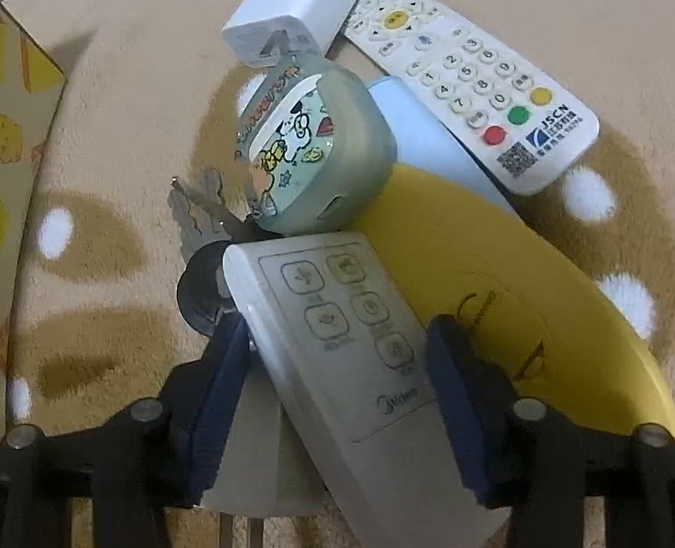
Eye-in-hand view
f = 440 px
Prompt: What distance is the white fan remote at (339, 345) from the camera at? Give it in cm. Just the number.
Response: 11.6

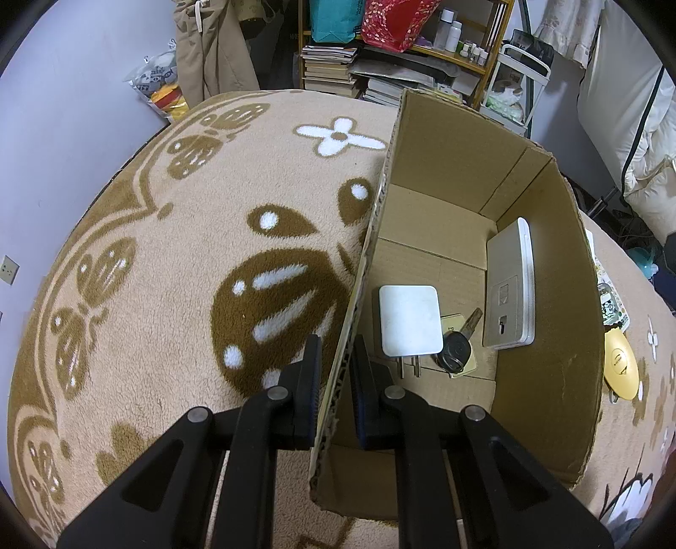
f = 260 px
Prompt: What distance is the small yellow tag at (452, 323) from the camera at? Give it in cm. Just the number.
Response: 19.2

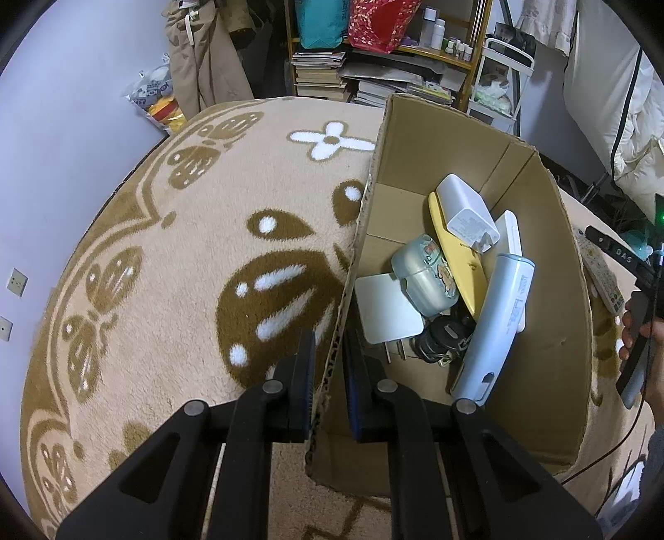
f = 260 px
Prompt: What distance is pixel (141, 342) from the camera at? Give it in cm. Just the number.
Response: 18.2

